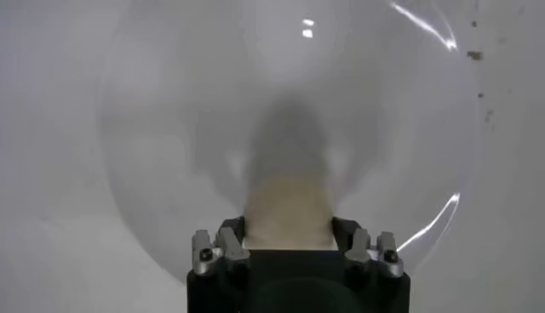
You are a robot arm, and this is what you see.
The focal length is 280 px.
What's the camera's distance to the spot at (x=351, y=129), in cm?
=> 25.4 centimetres
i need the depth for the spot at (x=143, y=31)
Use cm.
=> 22.5 centimetres
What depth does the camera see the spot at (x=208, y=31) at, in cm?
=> 23.9 centimetres
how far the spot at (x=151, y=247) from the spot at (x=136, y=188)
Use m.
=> 0.053 metres
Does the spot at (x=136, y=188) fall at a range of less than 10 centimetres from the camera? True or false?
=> False
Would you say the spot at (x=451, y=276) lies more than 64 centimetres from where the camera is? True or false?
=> False
